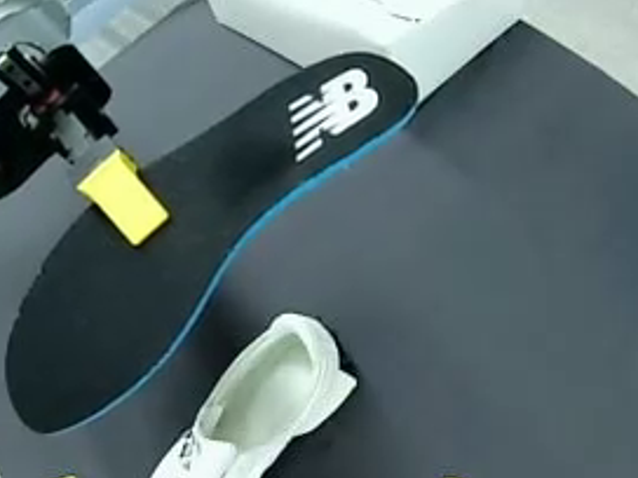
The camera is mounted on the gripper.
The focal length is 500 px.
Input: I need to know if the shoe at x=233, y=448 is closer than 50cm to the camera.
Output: yep
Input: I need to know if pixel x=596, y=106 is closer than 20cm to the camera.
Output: nope
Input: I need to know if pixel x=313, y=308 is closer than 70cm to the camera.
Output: yep
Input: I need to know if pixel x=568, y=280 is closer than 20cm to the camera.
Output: nope
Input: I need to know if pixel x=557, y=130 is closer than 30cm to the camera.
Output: nope
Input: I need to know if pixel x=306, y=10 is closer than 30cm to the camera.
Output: nope
